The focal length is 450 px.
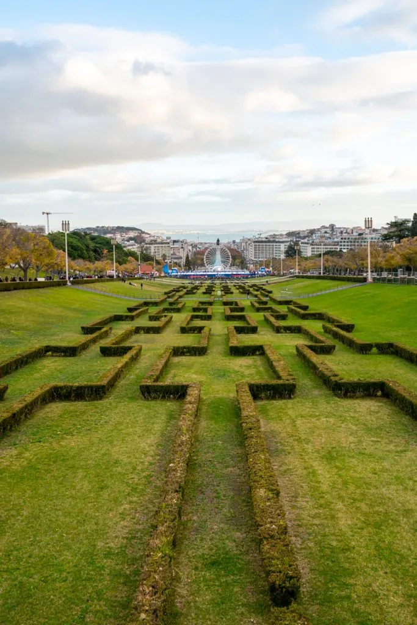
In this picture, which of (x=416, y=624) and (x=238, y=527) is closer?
(x=416, y=624)

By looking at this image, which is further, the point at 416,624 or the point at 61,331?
the point at 61,331

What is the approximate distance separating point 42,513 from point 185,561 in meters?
2.74

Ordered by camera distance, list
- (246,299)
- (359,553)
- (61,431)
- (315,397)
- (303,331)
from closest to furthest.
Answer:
(359,553)
(61,431)
(315,397)
(303,331)
(246,299)

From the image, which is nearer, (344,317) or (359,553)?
(359,553)

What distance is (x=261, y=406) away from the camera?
13.0 metres

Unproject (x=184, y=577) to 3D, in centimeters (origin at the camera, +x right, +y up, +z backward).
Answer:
(-32, -350, -597)

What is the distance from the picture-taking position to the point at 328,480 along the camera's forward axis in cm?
856

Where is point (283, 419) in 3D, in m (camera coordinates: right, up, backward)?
(1.97, -2.81, -11.86)

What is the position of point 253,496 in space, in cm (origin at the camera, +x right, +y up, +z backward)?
(73, -299, -736)

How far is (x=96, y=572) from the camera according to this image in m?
6.09

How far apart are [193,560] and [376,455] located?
5053mm

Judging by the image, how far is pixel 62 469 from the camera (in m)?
9.15

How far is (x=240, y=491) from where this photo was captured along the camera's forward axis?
8117mm

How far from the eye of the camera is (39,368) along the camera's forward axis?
17.8 m

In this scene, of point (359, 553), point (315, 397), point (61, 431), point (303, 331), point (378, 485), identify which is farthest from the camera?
point (303, 331)

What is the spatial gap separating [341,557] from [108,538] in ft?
11.2

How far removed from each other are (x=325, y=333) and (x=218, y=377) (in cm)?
1136

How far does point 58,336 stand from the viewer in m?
24.6

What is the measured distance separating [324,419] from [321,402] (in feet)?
4.44

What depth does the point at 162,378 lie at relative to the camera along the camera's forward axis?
52.7 feet

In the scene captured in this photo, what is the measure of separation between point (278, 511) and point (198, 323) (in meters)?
23.1

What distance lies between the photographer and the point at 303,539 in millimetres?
6715
